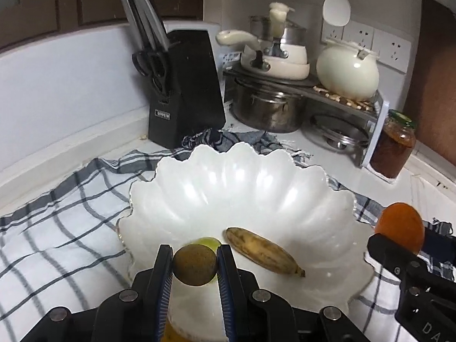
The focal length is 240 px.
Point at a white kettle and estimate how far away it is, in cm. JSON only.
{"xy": [348, 72], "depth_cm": 37.2}
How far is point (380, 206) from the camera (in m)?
0.304
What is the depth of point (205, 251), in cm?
11.5
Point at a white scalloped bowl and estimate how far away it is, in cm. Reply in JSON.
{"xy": [235, 184], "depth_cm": 34.3}
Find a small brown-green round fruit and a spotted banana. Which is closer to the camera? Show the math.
Small brown-green round fruit: pixel (195, 264), depth: about 11.0 cm
Spotted banana: pixel (264, 251), depth: about 24.5 cm
Comparison: 11.0 < 24.5
Closer to the camera: small brown-green round fruit
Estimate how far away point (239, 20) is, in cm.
52.9
